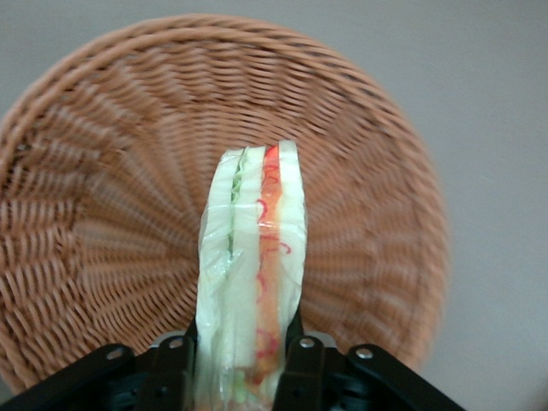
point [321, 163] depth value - 24.1 cm
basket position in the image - [104, 215]
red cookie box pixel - not in this picture
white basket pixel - white basket not visible
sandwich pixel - [253, 258]
